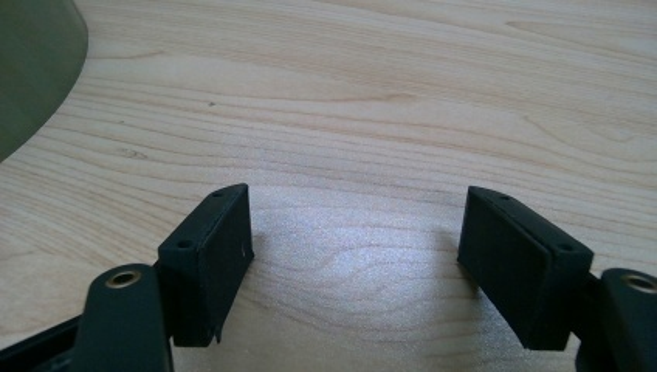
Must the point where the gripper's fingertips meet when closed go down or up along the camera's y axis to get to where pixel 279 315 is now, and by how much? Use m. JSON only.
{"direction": "down", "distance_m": 0.032}

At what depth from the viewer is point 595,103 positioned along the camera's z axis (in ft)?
0.47

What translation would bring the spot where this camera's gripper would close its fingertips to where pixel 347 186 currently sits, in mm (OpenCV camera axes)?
(-2, -6, 9)

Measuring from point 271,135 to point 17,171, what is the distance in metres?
0.09

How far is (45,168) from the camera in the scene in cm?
12.4

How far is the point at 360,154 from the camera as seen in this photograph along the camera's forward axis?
12.8cm

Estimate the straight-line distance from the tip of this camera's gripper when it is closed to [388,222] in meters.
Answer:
0.01

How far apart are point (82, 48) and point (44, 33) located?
2.3cm

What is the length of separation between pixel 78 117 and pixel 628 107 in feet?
0.75

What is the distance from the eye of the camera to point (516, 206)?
0.256 feet

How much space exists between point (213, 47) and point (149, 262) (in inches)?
4.01

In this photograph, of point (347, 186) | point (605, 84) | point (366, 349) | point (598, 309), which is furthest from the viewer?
point (605, 84)

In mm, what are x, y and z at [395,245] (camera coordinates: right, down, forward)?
(22, 20, 111)

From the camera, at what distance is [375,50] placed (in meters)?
0.16

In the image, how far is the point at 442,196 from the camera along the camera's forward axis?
4.71 inches

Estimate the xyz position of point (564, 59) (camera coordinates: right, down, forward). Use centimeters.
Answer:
(10.9, -5.8, 15.4)

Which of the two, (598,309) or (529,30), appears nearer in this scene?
(598,309)

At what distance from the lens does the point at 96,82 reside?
0.14m

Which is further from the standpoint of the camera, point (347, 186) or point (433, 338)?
point (347, 186)

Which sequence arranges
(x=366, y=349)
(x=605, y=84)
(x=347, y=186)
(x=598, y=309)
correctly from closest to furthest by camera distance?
(x=598, y=309), (x=366, y=349), (x=347, y=186), (x=605, y=84)

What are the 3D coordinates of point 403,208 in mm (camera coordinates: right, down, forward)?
(26, 8, 117)

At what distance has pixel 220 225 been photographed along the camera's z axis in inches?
2.87

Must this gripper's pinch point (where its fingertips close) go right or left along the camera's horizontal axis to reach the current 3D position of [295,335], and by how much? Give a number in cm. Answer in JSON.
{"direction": "left", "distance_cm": 1.8}

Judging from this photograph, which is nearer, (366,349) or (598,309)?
(598,309)

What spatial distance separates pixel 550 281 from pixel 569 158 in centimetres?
8.8

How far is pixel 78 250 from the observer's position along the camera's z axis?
109mm
